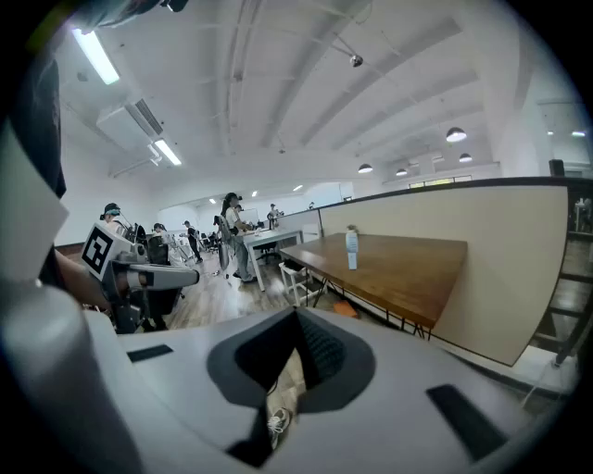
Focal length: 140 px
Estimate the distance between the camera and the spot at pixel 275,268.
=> 282cm.
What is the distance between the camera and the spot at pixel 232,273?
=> 294cm.
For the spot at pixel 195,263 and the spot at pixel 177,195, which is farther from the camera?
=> The spot at pixel 195,263.
